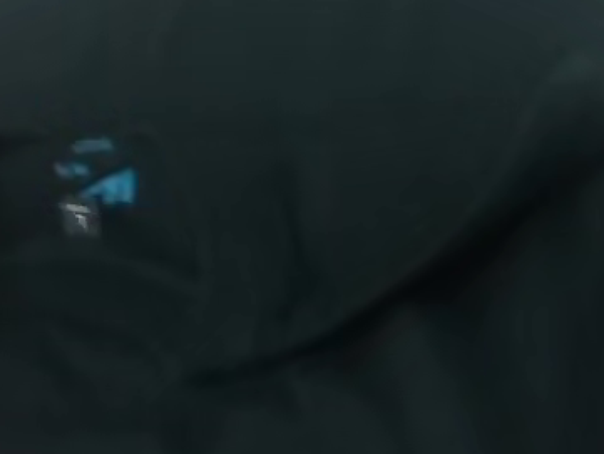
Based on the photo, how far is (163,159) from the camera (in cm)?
39.9

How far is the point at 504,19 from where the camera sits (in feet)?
1.152

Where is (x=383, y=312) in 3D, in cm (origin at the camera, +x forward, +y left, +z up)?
(31.4, -2.5, -2.6)

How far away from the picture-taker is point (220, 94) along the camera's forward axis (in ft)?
1.337

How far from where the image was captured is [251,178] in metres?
0.370

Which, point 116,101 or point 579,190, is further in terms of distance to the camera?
point 116,101

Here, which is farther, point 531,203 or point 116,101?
point 116,101

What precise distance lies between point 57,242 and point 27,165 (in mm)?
50

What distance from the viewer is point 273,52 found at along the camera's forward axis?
40.5cm

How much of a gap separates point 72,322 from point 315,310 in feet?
0.350

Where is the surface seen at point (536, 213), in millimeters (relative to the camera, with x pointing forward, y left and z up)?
(307, -72, 4)

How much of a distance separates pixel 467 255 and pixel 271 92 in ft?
0.397

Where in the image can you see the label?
(96, 180)

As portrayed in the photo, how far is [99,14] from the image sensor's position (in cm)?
48.1

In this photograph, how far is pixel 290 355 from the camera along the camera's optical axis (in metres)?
0.322

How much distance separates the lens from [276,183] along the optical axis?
1.196 ft

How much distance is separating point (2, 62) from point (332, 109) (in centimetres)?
20.5

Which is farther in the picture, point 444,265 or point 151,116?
point 151,116
